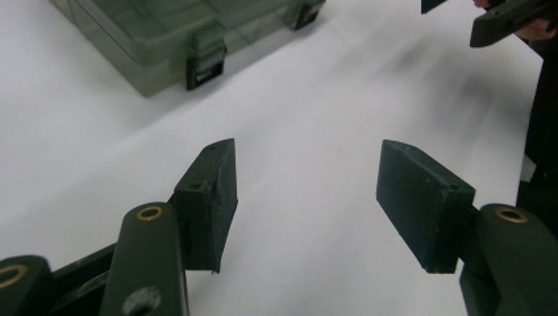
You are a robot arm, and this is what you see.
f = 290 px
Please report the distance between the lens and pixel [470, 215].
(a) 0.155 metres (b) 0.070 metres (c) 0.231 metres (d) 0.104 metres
(b)
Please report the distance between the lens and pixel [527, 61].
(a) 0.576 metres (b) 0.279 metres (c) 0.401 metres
(c)
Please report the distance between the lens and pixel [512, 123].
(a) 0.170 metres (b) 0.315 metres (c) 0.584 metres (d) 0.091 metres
(b)
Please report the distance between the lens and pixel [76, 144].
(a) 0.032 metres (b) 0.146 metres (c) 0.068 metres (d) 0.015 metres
(b)
